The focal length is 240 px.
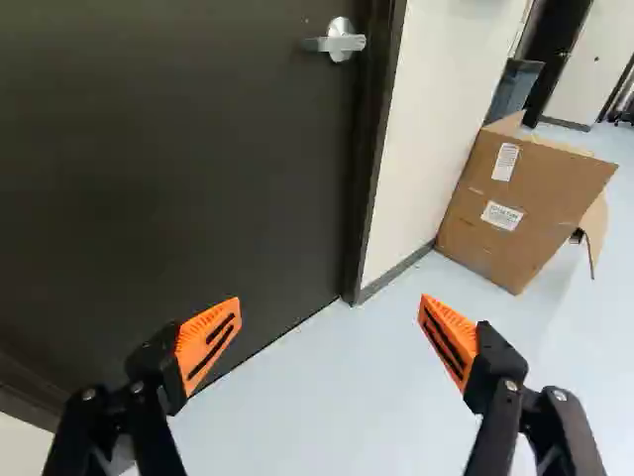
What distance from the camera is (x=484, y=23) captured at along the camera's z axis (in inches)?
29.60

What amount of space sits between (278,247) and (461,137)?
93.5cm

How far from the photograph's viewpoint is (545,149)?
0.976 m

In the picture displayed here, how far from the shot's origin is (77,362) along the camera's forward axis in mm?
508

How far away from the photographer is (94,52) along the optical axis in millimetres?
331

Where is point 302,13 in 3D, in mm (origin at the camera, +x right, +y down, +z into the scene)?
(-46, -482, 482)

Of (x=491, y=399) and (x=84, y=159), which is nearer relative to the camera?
(x=491, y=399)

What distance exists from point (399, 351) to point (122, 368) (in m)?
0.991

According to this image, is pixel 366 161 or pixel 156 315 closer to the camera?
pixel 156 315

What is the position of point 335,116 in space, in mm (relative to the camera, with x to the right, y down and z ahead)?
(29, -365, 663)

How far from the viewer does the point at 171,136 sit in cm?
44.3

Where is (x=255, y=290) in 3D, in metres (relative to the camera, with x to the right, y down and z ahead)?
(-0.231, 0.142, 0.783)

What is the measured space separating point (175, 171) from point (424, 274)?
1.349 metres

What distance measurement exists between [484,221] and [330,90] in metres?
1.091

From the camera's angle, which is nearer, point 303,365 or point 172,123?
point 172,123

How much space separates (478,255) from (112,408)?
1.597m

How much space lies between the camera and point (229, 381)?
37.44 inches

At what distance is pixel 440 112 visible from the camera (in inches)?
33.38

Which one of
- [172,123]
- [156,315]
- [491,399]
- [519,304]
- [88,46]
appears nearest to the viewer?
[491,399]

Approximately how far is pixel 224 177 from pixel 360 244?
0.596 metres

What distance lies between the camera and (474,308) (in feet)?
4.124

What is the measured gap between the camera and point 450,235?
1.440m

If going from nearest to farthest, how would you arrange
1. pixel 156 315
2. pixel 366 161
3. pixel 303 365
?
1. pixel 156 315
2. pixel 366 161
3. pixel 303 365
